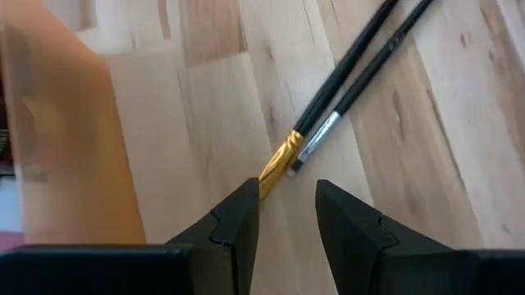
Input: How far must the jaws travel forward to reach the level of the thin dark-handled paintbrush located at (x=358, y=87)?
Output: 4.5 centimeters
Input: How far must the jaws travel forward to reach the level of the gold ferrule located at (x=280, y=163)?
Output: 3.2 centimeters
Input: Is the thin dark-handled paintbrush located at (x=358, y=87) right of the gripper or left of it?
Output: Right
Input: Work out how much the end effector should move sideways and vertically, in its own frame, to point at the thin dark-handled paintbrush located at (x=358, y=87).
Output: Right: 3.9 centimeters, up: 3.9 centimeters
